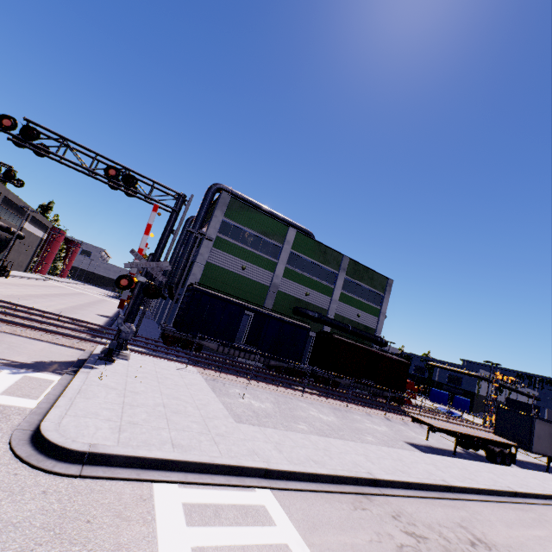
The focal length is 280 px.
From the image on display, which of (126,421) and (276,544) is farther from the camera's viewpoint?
(126,421)

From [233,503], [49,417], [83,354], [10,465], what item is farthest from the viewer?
[83,354]

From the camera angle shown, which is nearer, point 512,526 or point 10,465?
point 10,465

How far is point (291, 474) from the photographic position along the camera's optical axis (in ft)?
24.6

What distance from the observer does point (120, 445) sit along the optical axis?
6.12m

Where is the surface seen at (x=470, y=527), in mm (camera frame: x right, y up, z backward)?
(5781, -7473, -8203)

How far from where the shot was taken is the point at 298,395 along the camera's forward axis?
19031mm

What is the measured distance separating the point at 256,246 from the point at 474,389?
2773 inches

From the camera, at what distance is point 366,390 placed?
2788cm

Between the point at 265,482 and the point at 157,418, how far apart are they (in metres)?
3.55

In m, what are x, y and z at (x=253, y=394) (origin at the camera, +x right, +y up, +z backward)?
(-1.30, -6.76, -15.74)

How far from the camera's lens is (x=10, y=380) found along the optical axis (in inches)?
319

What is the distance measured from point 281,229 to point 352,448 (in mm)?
22605

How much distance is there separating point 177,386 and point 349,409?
14.0 m

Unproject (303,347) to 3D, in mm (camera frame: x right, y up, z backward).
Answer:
(2422, -6345, -24609)

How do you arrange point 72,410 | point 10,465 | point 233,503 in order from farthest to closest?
point 72,410 → point 233,503 → point 10,465

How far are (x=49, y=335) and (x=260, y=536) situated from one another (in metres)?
14.0

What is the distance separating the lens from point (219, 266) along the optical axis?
26.8 metres

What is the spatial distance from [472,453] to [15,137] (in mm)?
33468

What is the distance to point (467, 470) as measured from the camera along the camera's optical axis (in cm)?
1338

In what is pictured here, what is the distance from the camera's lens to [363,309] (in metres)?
34.8

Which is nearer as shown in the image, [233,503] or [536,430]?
[233,503]

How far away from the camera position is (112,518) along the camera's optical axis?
4.49m
